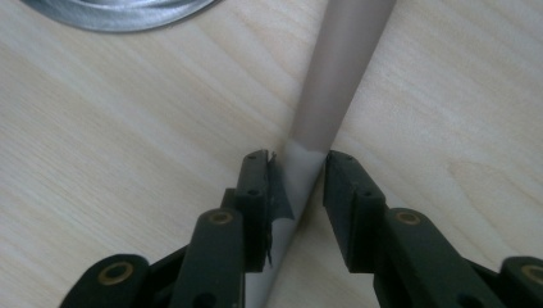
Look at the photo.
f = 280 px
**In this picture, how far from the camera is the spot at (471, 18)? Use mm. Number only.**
105

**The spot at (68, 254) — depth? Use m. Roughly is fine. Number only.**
0.13

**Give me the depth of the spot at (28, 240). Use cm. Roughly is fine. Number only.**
13

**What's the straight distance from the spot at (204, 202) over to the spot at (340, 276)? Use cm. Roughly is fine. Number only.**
7

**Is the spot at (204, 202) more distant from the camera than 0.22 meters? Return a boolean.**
false

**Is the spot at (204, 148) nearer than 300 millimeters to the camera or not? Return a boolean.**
true

